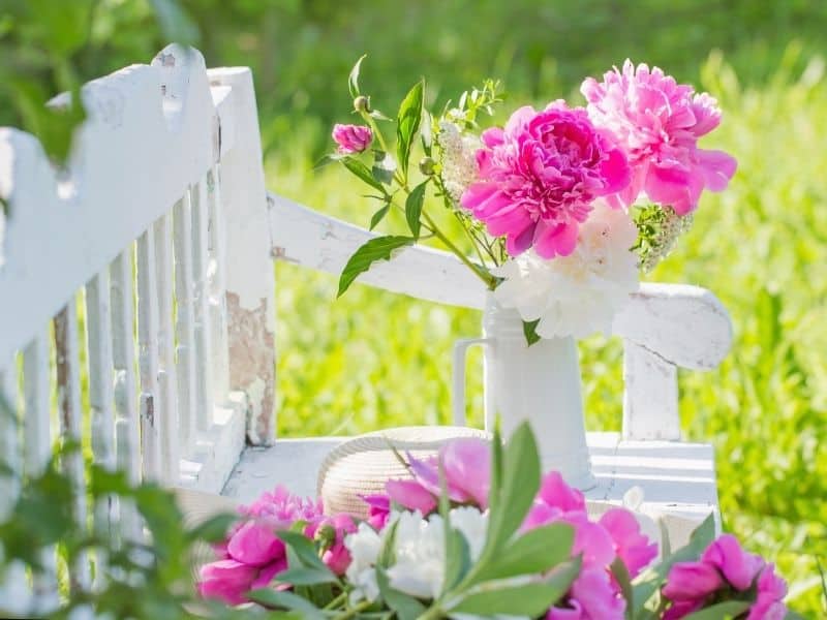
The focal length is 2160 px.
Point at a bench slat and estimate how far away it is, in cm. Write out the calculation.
Location: (124, 378)
Edges: (122, 252), (132, 537)
Size in pixels = √((132 - 122)² + (537 - 252)²) = 285 px
Actual size ≈ 25.1 cm
Distance from the camera = focal length × actual size / size in pixels = 2160 × 25.1 / 285 = 190.2 cm
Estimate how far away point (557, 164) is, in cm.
200.6
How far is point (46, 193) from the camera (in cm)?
158.5
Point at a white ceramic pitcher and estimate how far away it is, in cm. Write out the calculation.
Location: (530, 391)
Edges: (483, 314), (594, 484)
Size in pixels = √((594 - 483)² + (484 - 314)²) = 203 px
Actual size ≈ 21.2 cm
Distance from the camera = focal length × actual size / size in pixels = 2160 × 21.2 / 203 = 225.6 cm
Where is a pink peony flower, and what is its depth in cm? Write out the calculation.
Location: (543, 177)
Edges: (487, 226), (596, 129)
Size in pixels = √((596 - 487)² + (226 - 129)²) = 146 px
Actual size ≈ 13.7 cm
Distance from the camera = focal length × actual size / size in pixels = 2160 × 13.7 / 146 = 202.7 cm
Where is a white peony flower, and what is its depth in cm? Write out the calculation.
Location: (576, 279)
Edges: (520, 314), (636, 239)
Size in pixels = √((636 - 520)² + (314 - 239)²) = 138 px
Actual size ≈ 13.5 cm
Distance from the camera = focal length × actual size / size in pixels = 2160 × 13.5 / 138 = 211.3 cm
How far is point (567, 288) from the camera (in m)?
2.102
